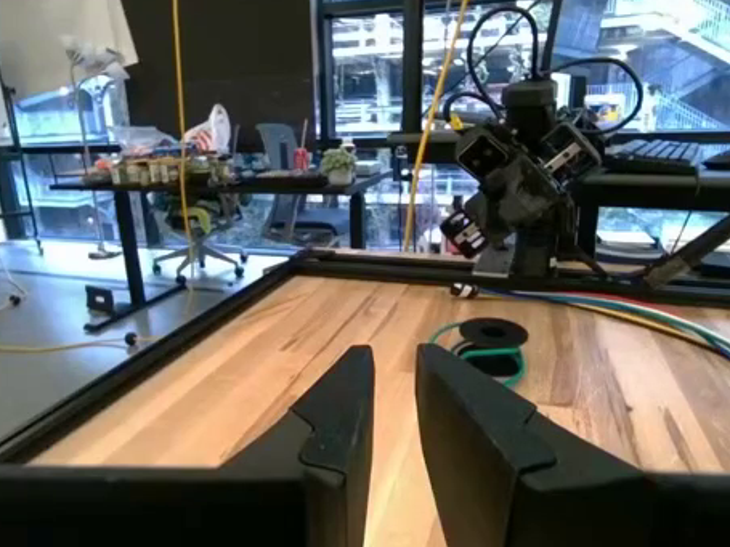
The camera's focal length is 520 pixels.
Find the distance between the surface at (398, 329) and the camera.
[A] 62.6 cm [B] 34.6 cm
A
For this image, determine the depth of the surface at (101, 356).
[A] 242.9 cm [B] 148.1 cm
A
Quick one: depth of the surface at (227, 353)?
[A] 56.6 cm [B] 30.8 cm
A
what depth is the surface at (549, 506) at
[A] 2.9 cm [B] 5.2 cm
B
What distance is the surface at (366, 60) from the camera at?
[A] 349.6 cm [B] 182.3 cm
A
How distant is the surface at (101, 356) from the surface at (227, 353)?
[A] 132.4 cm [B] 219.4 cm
B
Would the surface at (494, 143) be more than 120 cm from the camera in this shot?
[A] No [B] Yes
A
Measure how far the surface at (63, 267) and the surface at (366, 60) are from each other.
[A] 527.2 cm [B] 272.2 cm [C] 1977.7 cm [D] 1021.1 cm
B
